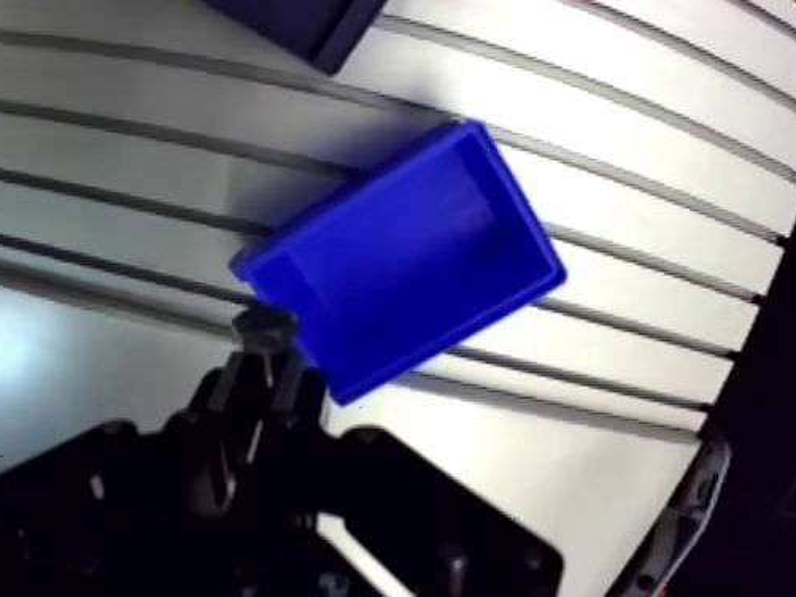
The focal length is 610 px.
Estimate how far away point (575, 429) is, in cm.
44.0
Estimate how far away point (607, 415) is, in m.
0.447
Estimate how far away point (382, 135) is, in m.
0.366
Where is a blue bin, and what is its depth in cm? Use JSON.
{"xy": [401, 265], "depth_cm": 39.8}
